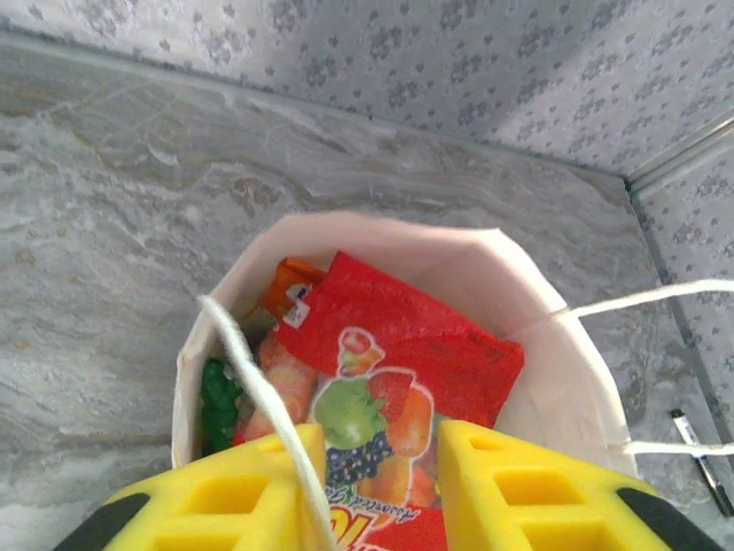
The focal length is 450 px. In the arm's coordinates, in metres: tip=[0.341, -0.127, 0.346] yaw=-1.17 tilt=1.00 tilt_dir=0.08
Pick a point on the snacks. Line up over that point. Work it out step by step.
Snacks: at (390, 357)
Spot straight below the gripper: (199, 490)
Error right in the picture ~ 0.059 m
Error up in the picture ~ 0.057 m
Picture right, in the arm's axes = (cos(yaw), sin(yaw)) = (cos(-1.17), sin(-1.17)) = (0.390, -0.921)
Picture up, in the arm's axes = (-sin(yaw), cos(yaw)) = (0.921, 0.390)
Move = error right * picture right + error up * picture up = 0.059 * (0.390, -0.921) + 0.057 * (0.921, 0.390) = (0.076, -0.032) m
Target = tip + move = (0.341, -0.127) + (0.076, -0.032) = (0.417, -0.159) m
Length of the move = sqrt(0.076**2 + (-0.032)**2) = 0.082 m
Already lined up (within 0.02 m)? 0.082 >= 0.02, so no
